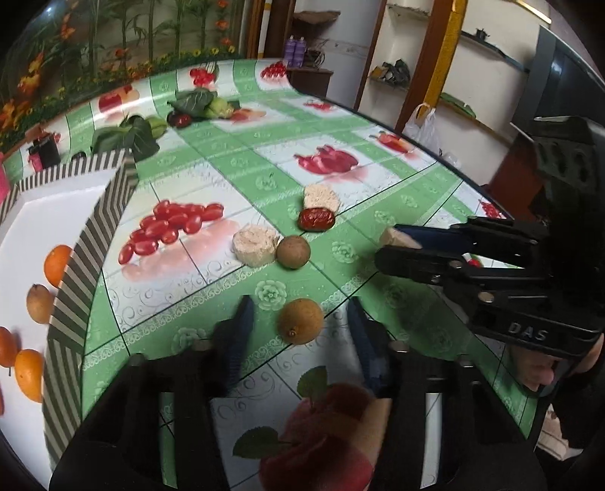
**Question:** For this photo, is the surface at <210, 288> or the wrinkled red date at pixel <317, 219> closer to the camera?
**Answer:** Between the surface at <210, 288> and the wrinkled red date at pixel <317, 219>, the one more in the foreground is the surface at <210, 288>.

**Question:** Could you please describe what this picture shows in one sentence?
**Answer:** A black gripper reaches over a table with a green-and-white fruit-print cloth, where small round brown fruits, a red date and pale pieces lie near a striped-sided tray, with another black gripper on the right.

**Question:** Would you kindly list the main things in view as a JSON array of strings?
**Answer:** ["black grippers", "round brown fruits", "wrinkled red date", "pale beige pieces", "white tray with striped sides", "orange fruits", "green leafy items", "fruit-print tablecloth", "purple bottles", "shelves"]

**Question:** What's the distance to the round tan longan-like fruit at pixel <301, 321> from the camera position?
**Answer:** Relative to the camera, the round tan longan-like fruit at pixel <301, 321> sits at a depth of 4.5 inches.

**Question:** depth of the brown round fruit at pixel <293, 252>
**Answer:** In this image, the depth of the brown round fruit at pixel <293, 252> is roughly 5.7 inches.

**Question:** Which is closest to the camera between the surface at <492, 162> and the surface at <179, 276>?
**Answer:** Checking the surface at <492, 162> against the surface at <179, 276>, the one with less depth is the surface at <179, 276>.

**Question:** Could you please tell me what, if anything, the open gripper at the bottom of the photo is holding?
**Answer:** Nothing, its jaws are open

